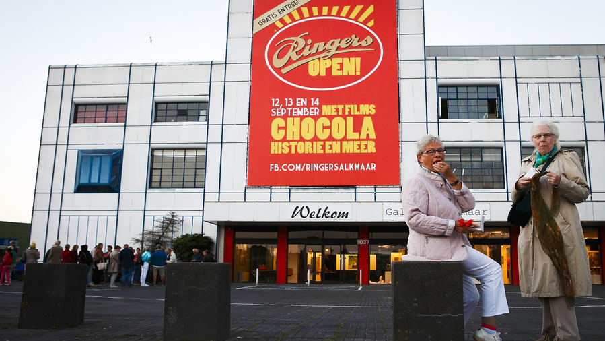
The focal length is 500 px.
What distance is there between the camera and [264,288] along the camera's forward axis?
19453 millimetres

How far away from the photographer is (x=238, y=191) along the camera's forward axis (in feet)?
79.2

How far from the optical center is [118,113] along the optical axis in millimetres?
26031

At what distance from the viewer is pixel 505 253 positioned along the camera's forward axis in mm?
23969

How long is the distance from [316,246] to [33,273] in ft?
62.8

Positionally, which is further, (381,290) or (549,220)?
(381,290)

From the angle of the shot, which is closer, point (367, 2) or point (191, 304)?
point (191, 304)

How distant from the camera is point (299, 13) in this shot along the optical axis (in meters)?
25.3

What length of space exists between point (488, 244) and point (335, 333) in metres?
20.5

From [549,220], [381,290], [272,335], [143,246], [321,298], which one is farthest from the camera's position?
[143,246]

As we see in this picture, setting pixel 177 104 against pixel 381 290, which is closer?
pixel 381 290

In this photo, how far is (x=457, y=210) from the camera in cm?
441

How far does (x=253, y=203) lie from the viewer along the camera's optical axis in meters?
22.9

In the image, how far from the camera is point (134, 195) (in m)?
24.7

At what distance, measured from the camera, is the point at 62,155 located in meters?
25.5

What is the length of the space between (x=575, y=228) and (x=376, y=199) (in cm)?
1891

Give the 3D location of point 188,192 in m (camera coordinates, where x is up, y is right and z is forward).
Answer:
(-1.09, -5.65, 24.62)

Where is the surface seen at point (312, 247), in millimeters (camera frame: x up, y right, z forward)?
(-3838, 503, 24688)

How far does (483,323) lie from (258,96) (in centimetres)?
2127

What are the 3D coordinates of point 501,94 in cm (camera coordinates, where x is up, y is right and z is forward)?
(372, 978, 2434)

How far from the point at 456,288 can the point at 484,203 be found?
19605mm

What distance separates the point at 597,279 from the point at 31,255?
24.5 meters

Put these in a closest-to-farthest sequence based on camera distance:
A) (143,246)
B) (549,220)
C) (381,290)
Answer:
(549,220) < (381,290) < (143,246)
